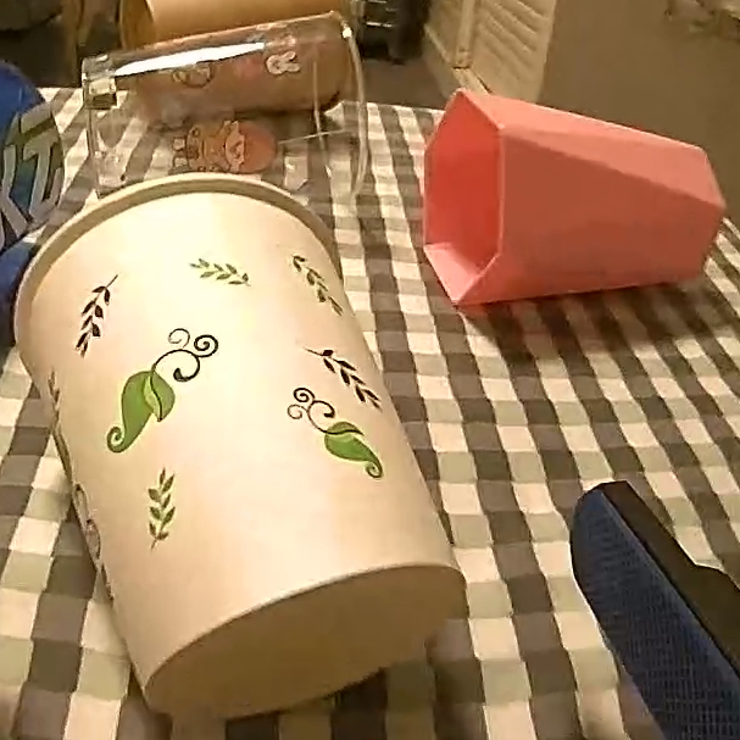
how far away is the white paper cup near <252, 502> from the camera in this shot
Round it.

0.10 meters

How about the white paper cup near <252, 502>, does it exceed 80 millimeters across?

No

